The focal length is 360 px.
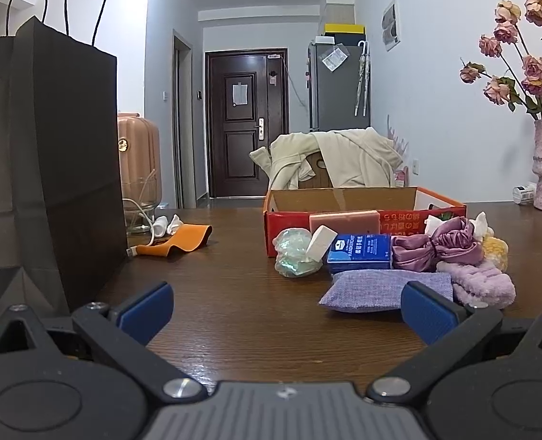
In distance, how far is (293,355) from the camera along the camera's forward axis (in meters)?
0.30

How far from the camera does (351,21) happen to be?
350.7 centimetres

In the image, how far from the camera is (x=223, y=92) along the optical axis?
4.83 meters

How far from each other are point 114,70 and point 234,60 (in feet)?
15.33

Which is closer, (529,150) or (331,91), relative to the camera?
(529,150)

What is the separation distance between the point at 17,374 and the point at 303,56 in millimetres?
5134

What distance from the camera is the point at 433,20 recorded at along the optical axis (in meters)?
1.52

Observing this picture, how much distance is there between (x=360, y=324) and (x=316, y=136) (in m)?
1.15

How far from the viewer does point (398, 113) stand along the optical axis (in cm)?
232.4

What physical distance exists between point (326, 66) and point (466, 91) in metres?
1.98

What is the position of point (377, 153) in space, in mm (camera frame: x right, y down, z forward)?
(418, -262, 1351)

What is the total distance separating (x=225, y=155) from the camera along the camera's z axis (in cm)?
501.8

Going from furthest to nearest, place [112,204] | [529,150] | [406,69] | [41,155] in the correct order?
[406,69]
[529,150]
[112,204]
[41,155]

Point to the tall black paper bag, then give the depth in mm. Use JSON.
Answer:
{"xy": [46, 174], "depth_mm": 307}

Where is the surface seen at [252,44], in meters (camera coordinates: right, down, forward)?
(-0.280, -2.473, 4.613)

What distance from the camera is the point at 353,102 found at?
314.3 cm

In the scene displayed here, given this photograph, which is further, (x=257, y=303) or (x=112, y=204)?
(x=112, y=204)

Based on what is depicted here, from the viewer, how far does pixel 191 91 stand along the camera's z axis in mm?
4213
